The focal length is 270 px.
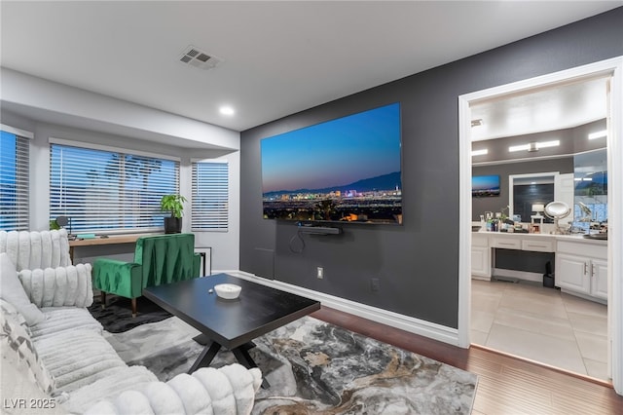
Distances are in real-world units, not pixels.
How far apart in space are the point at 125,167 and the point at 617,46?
5279mm

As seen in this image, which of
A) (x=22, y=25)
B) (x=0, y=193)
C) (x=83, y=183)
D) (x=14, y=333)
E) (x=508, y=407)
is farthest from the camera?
(x=83, y=183)

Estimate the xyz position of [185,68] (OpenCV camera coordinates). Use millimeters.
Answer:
(-1187, -1306, 2531)

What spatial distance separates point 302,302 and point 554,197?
478 cm

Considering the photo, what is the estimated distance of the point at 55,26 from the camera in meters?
1.96

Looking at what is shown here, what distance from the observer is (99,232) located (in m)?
3.75

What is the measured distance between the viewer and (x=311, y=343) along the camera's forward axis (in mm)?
2361

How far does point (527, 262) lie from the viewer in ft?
14.8

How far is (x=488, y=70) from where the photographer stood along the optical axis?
88.8 inches

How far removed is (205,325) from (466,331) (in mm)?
2122

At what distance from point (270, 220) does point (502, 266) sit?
4.16 m

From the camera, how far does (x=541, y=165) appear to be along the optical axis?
4520mm

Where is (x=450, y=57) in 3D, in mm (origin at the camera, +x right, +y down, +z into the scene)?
(1218, -1312, 2359)

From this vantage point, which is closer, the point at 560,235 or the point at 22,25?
the point at 22,25

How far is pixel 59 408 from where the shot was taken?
2.35ft

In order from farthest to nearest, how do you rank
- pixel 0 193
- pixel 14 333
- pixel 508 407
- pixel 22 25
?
pixel 0 193 → pixel 22 25 → pixel 508 407 → pixel 14 333

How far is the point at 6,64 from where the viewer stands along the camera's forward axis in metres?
2.46

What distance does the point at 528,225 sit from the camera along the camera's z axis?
179 inches

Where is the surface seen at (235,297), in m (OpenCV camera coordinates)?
(-0.59, 0.70, 2.08)

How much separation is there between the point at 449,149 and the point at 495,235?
9.69ft

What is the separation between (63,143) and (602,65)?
5330 millimetres

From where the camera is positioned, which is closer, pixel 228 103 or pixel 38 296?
pixel 38 296

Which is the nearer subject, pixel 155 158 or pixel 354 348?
pixel 354 348
